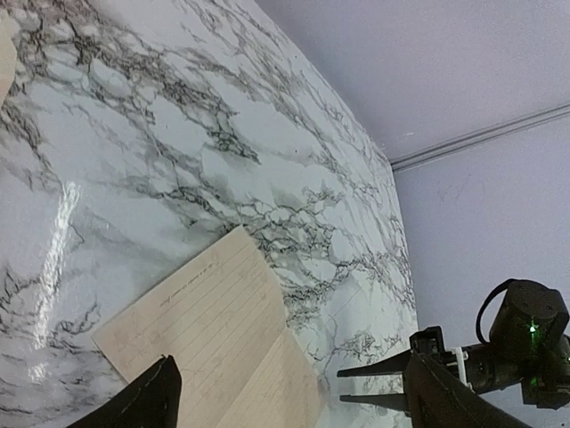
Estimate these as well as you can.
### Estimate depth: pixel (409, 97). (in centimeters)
The depth is 64.4 cm.

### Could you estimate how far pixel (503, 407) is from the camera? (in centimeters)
50.1 cm or so.

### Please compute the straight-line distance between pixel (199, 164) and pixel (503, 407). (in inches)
Roughly 31.9 in.

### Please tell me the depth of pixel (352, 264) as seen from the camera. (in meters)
Looks like 0.415 m.

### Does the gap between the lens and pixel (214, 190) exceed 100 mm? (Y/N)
Y

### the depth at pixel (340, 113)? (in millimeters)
576 mm or so.

